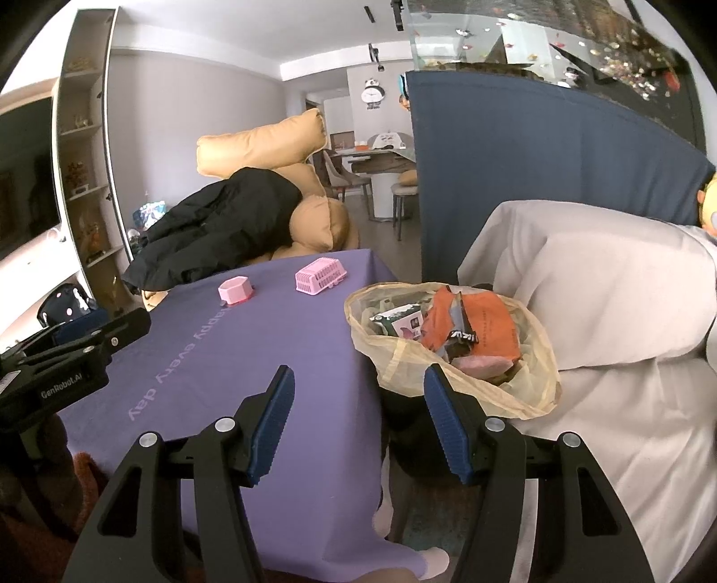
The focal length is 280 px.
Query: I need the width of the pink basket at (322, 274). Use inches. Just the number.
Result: 2.1
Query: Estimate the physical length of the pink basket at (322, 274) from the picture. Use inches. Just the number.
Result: 3.5
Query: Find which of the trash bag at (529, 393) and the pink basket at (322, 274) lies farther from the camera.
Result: pink basket
